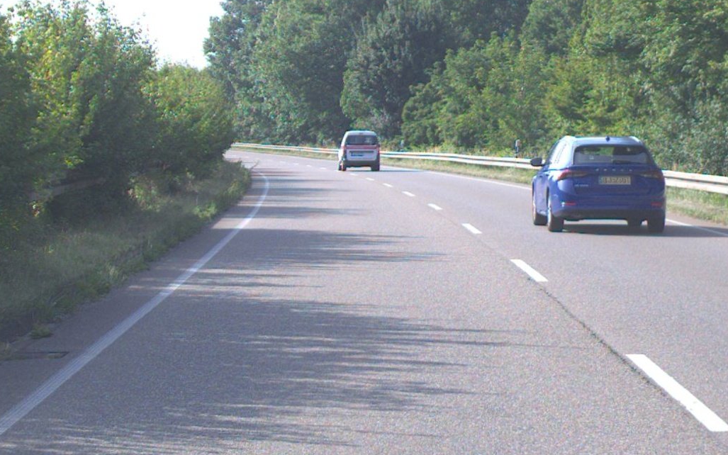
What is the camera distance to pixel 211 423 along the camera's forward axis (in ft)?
41.5

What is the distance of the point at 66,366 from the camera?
15.6 metres

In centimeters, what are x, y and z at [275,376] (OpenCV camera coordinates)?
(-54, 91, 1494)

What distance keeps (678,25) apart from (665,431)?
4658 centimetres

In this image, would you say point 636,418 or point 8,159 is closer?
point 636,418

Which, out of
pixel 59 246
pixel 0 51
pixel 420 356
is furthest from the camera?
pixel 59 246

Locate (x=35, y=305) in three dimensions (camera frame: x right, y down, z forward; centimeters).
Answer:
(-248, 58, 1842)

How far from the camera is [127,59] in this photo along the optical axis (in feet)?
103

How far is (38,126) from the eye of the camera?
2006 cm

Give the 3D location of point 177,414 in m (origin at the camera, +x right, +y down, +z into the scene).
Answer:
(-1.00, 1.00, 13.08)

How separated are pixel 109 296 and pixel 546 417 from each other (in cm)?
928

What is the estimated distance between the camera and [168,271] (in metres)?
25.9

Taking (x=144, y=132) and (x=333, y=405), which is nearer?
(x=333, y=405)

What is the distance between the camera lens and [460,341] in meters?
17.5

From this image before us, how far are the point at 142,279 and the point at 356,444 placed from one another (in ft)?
41.0

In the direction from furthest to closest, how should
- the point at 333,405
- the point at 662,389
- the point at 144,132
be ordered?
the point at 144,132 > the point at 662,389 > the point at 333,405

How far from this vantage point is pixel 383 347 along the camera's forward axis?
17020 mm

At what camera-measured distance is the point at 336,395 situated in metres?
14.0

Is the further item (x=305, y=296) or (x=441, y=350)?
(x=305, y=296)

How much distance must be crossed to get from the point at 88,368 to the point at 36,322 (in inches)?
95.0

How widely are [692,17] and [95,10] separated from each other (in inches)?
1044

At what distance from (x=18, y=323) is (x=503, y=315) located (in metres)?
4.44

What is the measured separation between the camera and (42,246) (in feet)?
83.1
